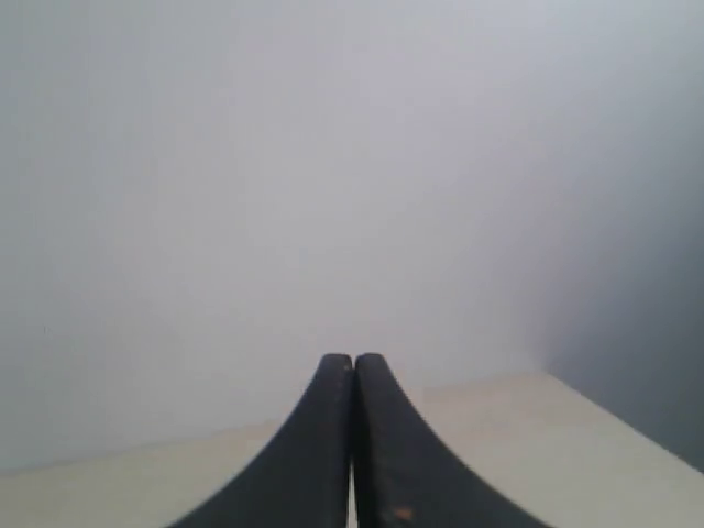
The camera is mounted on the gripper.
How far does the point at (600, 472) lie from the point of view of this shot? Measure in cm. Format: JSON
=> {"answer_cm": 55.8}
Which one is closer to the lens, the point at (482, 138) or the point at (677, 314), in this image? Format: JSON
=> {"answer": "point at (482, 138)"}
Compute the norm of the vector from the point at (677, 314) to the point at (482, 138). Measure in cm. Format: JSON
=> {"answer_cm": 42.7}
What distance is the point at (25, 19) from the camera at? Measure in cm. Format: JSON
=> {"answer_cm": 54.5}
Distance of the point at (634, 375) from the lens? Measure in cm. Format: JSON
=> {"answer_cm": 83.7}
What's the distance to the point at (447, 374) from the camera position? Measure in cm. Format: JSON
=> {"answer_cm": 76.6}
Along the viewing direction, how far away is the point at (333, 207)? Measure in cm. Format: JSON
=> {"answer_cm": 67.1}
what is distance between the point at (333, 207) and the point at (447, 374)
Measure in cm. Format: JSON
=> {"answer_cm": 29.4}
